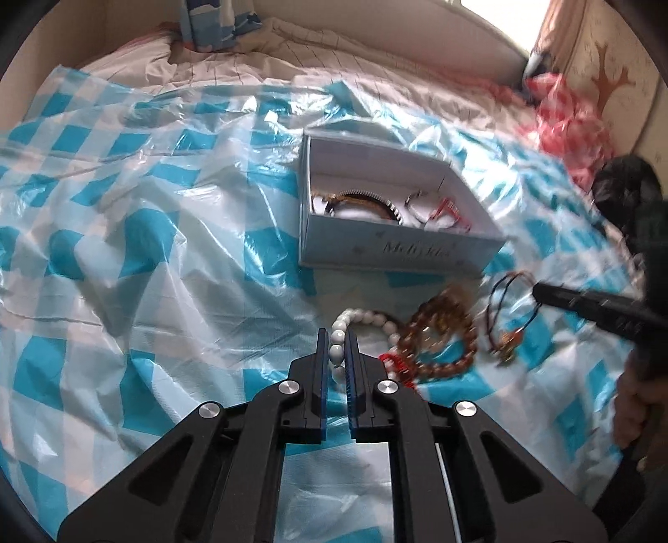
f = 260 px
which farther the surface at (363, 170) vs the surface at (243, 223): The surface at (363, 170).
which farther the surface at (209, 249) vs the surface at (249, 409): The surface at (209, 249).
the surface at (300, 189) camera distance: 23.0 cm.
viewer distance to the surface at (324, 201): 21.7 cm.
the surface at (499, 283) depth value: 22.2 cm.
